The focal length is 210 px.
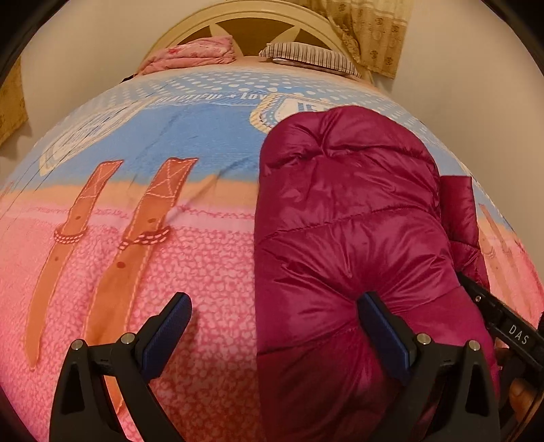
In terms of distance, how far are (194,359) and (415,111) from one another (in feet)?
7.332

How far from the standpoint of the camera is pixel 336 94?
535 millimetres

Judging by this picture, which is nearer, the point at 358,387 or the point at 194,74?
the point at 358,387

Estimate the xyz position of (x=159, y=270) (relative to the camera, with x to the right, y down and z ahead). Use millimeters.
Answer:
(-87, 28, 141)

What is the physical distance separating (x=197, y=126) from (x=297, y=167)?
23.0 centimetres

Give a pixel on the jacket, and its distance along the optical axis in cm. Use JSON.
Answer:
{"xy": [357, 238], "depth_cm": 11.2}

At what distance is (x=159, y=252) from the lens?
15.0cm

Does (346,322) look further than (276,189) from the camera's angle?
No

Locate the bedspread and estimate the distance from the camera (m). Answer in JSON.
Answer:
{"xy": [169, 272], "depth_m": 0.143}

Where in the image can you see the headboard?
(245,20)

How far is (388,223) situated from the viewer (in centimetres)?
11.4

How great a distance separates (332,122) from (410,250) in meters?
0.120

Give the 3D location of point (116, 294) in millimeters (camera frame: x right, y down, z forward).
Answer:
(-120, 46, 122)

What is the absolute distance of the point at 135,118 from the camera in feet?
1.012

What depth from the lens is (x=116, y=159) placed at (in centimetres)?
22.2

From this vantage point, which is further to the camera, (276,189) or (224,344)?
(276,189)

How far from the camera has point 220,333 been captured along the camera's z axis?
0.401 ft

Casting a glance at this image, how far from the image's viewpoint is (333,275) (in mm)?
107

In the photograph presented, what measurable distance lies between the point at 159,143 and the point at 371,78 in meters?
1.734

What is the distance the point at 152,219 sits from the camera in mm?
169
